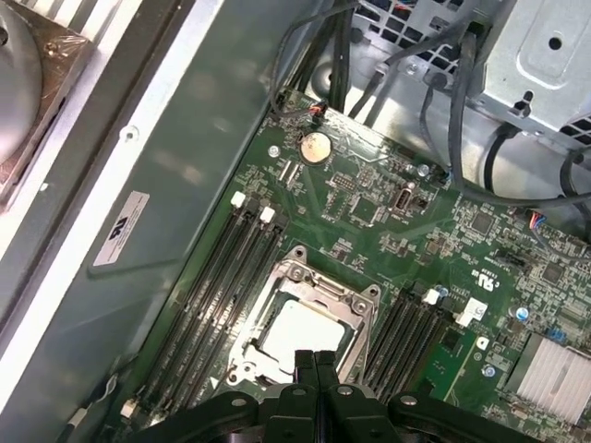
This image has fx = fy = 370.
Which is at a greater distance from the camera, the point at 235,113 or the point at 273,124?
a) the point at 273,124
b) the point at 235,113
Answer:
a) the point at 273,124
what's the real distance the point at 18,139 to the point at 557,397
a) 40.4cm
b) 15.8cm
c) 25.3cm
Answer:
a) 40.4cm
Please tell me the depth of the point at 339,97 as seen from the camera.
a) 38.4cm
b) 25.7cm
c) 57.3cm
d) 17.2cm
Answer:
b) 25.7cm
